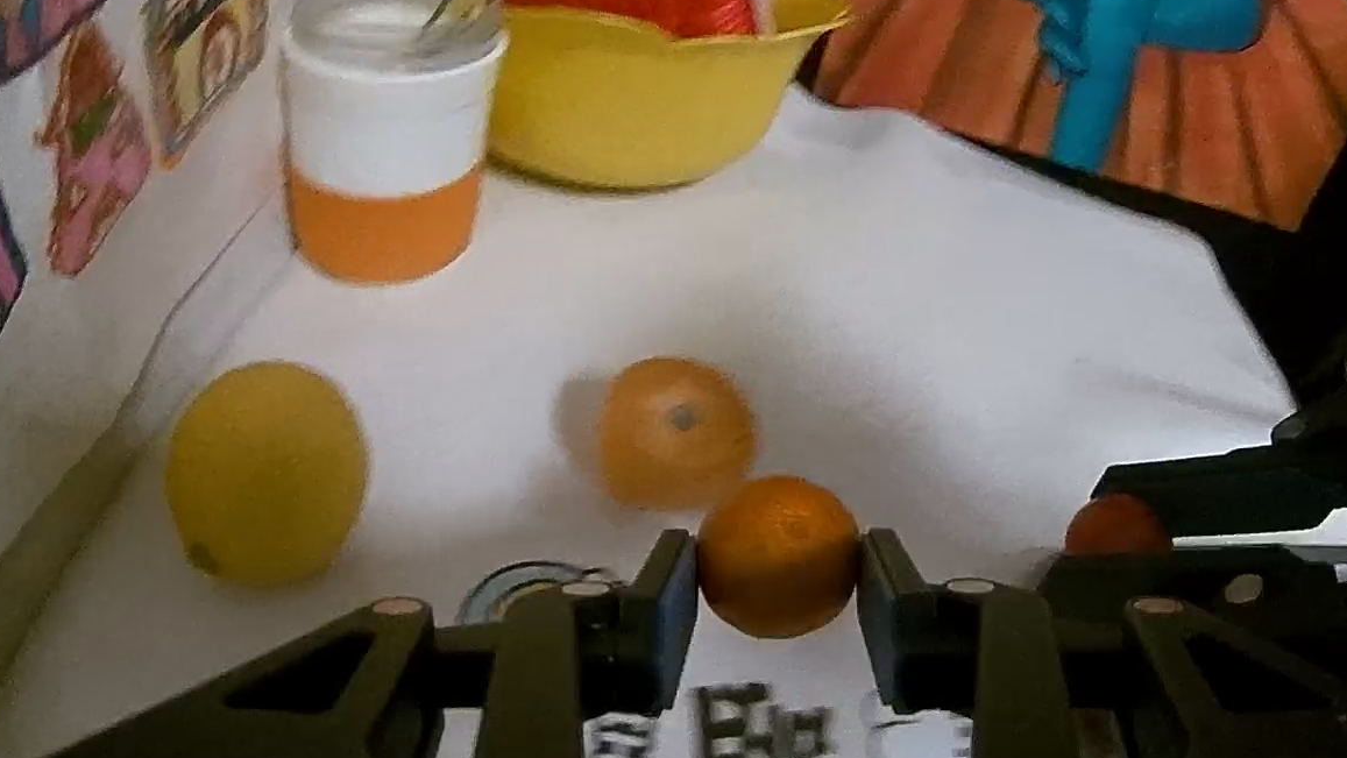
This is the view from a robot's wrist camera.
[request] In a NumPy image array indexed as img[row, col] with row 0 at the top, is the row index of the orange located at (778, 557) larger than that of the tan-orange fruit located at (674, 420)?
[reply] yes
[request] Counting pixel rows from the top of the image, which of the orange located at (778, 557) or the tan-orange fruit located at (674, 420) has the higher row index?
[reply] the orange
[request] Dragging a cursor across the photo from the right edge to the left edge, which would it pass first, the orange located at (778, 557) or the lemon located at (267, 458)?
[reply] the orange
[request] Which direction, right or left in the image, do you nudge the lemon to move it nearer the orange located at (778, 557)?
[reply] right
